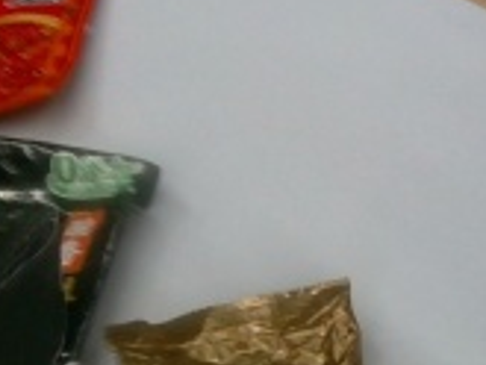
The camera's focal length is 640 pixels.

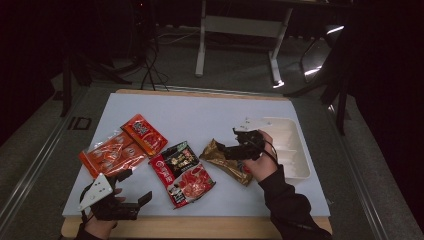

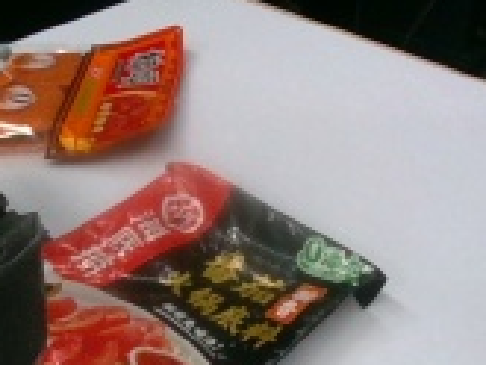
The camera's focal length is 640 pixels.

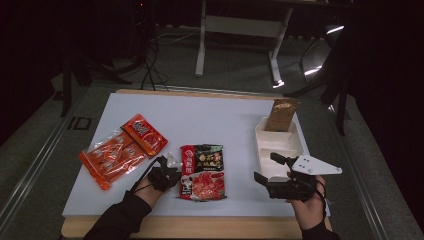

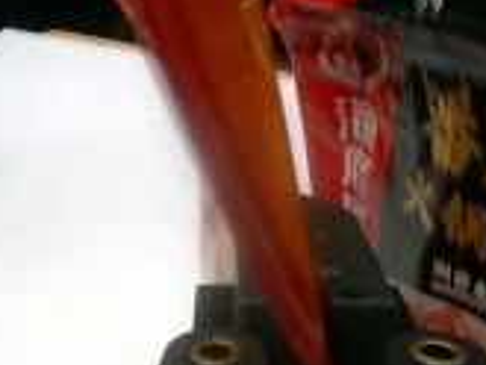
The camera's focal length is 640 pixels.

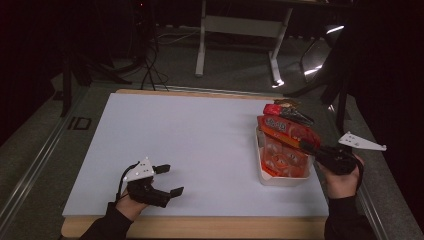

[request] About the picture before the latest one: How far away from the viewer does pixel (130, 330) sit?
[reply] 0.355 meters
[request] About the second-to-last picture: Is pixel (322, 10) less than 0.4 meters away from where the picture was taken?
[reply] yes
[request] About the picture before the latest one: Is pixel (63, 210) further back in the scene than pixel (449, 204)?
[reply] yes
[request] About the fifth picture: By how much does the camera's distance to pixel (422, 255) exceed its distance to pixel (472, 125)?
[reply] 0.029 meters
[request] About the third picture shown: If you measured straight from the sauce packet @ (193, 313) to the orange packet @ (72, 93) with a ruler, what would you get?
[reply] 0.261 meters
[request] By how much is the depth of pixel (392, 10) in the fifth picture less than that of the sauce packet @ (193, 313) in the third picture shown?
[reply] 0.141 meters
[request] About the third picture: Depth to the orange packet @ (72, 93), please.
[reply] 0.511 meters
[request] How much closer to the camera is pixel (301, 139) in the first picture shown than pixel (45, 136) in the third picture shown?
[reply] 0.138 meters
